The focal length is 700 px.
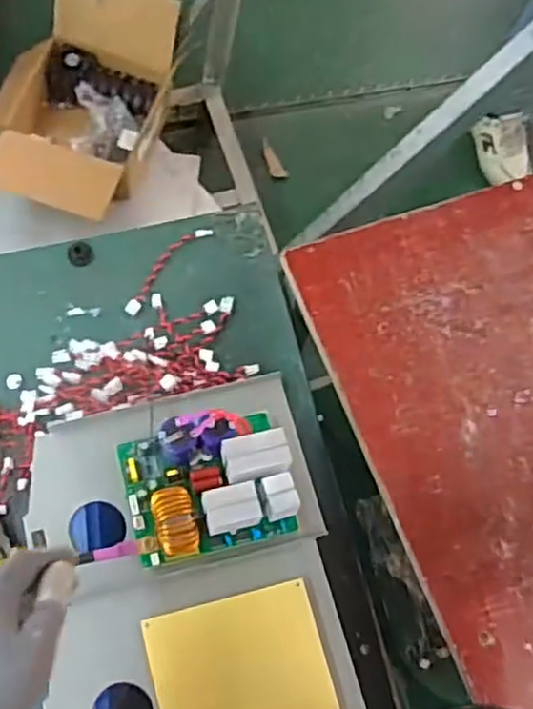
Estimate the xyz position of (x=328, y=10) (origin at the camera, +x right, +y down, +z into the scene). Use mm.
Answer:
(168, -960, 2176)

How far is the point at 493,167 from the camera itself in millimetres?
1894

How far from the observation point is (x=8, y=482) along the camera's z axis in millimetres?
726

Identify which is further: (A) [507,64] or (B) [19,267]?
(A) [507,64]

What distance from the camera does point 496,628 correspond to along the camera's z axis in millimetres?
656

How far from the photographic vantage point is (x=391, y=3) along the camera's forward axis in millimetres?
2310

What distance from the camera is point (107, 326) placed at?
816 millimetres

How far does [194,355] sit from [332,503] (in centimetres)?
22.6

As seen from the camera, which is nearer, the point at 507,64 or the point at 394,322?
the point at 394,322

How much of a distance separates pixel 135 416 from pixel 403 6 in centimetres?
209.3

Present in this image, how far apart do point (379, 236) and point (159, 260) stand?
9.94 inches

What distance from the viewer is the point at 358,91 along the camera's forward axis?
1.95 metres

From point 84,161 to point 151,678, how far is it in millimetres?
1093

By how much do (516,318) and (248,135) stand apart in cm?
118.1

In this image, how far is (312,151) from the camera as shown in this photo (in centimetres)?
184.1

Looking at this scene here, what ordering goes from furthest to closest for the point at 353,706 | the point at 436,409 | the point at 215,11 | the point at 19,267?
the point at 215,11, the point at 19,267, the point at 436,409, the point at 353,706

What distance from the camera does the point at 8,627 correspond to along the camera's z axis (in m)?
0.41

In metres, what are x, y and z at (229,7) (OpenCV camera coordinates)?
(-0.084, -0.712, 1.583)

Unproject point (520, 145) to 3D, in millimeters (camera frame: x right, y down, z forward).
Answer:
(615, -498, 1855)

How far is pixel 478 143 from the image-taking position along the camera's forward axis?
1.89 metres

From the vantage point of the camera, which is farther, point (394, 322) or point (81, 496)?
point (394, 322)

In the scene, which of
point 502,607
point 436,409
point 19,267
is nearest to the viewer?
point 502,607

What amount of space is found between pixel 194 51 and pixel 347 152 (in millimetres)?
436
